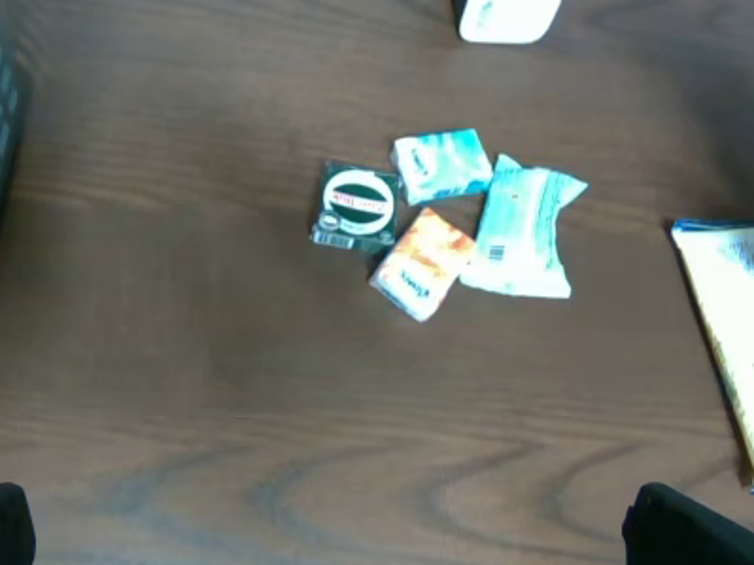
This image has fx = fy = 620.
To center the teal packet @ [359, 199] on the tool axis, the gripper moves 3 cm right and 7 cm down.
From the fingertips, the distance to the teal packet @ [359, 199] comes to 40 cm.
